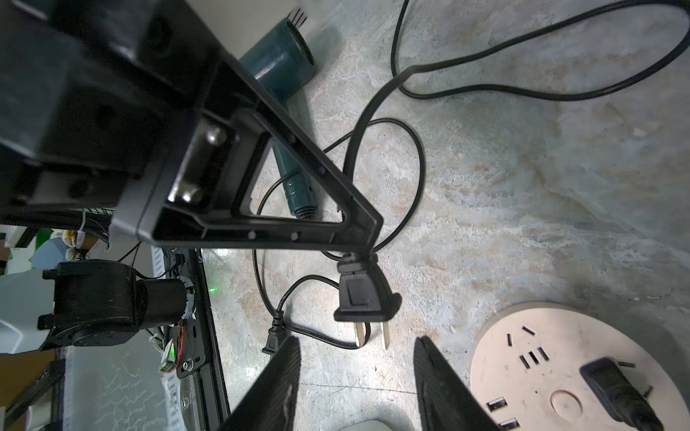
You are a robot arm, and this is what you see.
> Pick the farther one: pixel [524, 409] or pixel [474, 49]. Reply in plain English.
Given pixel [524, 409] and pixel [474, 49], the farther one from the lens is pixel [474, 49].
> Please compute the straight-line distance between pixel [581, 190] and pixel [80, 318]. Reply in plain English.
Pixel [80, 318] lies at a distance from pixel [581, 190] of about 19.6 in.
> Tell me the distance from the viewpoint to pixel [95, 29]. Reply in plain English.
Pixel [95, 29] has a depth from the camera of 2.1 in.
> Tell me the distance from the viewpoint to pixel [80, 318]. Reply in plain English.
From the lens, pixel [80, 318] is about 10.4 in away.
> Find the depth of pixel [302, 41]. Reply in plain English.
The depth of pixel [302, 41] is 13.4 in.
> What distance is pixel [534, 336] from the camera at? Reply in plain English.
The camera is separated from pixel [534, 336] by 6.5 in.
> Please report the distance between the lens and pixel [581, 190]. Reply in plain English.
In camera coordinates, pixel [581, 190] has a depth of 7.5 in.
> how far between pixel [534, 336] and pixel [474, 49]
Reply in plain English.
Going straight from pixel [534, 336] to pixel [474, 49] covers 9.9 in.
